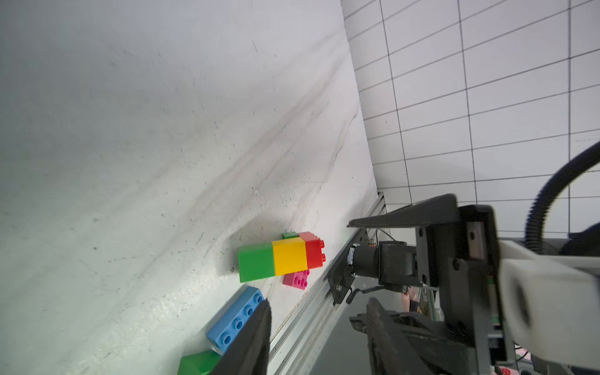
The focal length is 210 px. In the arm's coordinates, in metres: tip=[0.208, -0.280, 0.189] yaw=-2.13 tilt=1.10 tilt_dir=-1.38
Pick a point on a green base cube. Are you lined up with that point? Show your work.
Green base cube: pixel (194, 361)
Spot straight below the gripper: (310, 308)
Gap right in the picture ≈ 0.034 m (as if seen from straight overhead; perspective puts the point's pixel left of the landing spot)
Gap up in the picture ≈ -0.079 m
Picture right, in the arm's axes = (cos(yaw), sin(yaw)) = (cos(-2.13), sin(-2.13)) = (-0.531, -0.848)
Picture up, in the arm's axes = (-sin(yaw), cos(yaw)) = (0.848, -0.531)
Move = gap right × picture right + gap up × picture up = 0.034 × (-0.531, -0.848) + (-0.079) × (0.848, -0.531) = (-0.085, 0.013) m
Target = tip + move = (0.208, -0.280) + (-0.085, 0.013) = (0.123, -0.267) m
Distance to move = √((-0.085)² + 0.013²) = 0.086 m
Lined up (within 0.02 m)? 0.086 ≥ 0.02, so no
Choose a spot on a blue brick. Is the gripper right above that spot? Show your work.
Blue brick: pixel (222, 335)
Spot straight below the gripper: (310, 308)
Gap right in the picture ≈ 0.059 m (as if seen from straight overhead; perspective puts the point's pixel left of the landing spot)
Gap up in the picture ≈ -0.066 m
Picture right, in the arm's axes = (cos(yaw), sin(yaw)) = (cos(-2.13), sin(-2.13)) = (-0.531, -0.848)
Picture up, in the arm's axes = (-sin(yaw), cos(yaw)) = (0.848, -0.531)
Move = gap right × picture right + gap up × picture up = 0.059 × (-0.531, -0.848) + (-0.066) × (0.848, -0.531) = (-0.087, -0.015) m
Target = tip + move = (0.208, -0.280) + (-0.087, -0.015) = (0.121, -0.295) m
Distance to move = √((-0.087)² + (-0.015)²) = 0.088 m
Lined up (within 0.02 m)? 0.088 ≥ 0.02, so no
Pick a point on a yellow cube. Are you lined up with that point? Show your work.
Yellow cube: pixel (290, 247)
Spot straight below the gripper: (310, 308)
Gap right in the picture ≈ 0.111 m (as if seen from straight overhead; perspective puts the point's pixel left of the landing spot)
Gap up in the picture ≈ 0.014 m
Picture right, in the arm's axes = (cos(yaw), sin(yaw)) = (cos(-2.13), sin(-2.13)) = (-0.531, -0.848)
Picture up, in the arm's axes = (-sin(yaw), cos(yaw)) = (0.848, -0.531)
Move = gap right × picture right + gap up × picture up = 0.111 × (-0.531, -0.848) + 0.014 × (0.848, -0.531) = (-0.047, -0.102) m
Target = tip + move = (0.208, -0.280) + (-0.047, -0.102) = (0.161, -0.382) m
Distance to move = √((-0.047)² + (-0.102)²) = 0.112 m
Lined up (within 0.02 m)? 0.112 ≥ 0.02, so no
